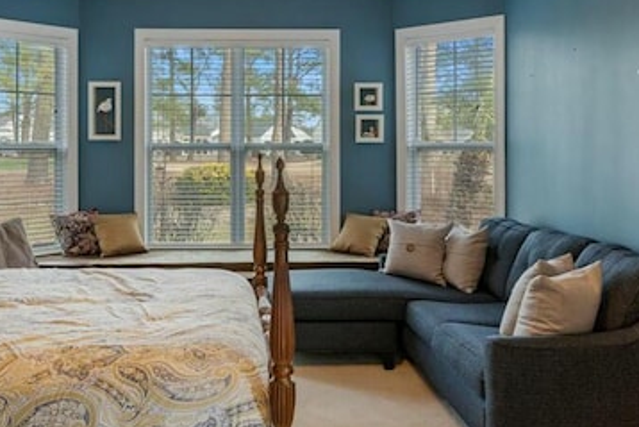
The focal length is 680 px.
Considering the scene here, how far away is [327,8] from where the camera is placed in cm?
555

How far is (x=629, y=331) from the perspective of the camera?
9.72 feet

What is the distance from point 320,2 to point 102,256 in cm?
271

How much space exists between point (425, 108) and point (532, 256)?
1.89 m

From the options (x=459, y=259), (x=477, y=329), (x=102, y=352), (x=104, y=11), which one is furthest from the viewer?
(x=104, y=11)

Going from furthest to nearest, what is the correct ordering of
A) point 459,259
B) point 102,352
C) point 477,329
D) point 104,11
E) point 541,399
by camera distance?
1. point 104,11
2. point 459,259
3. point 477,329
4. point 541,399
5. point 102,352

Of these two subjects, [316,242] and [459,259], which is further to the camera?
[316,242]

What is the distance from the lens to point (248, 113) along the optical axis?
18.4 feet

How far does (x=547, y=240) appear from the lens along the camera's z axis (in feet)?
13.3

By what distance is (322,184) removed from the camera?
5.70 metres

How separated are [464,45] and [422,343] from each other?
8.28 feet

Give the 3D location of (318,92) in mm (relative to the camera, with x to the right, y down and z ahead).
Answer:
(-14, -1020, 5640)

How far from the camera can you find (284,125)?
18.5ft

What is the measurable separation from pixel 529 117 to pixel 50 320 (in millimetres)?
3677

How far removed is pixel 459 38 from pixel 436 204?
4.34 ft

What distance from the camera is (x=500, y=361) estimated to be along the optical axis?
2864mm

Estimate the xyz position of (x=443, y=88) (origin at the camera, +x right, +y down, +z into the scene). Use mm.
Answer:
(978, -1004, 5469)

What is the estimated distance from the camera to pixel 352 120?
18.5 feet

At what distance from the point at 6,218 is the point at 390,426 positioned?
3277 millimetres

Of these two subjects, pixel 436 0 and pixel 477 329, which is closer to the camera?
pixel 477 329

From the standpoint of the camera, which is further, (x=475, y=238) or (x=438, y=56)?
(x=438, y=56)

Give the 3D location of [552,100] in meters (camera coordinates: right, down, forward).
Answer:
(1.50, -0.74, 4.55)

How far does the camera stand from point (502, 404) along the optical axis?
2.88 meters
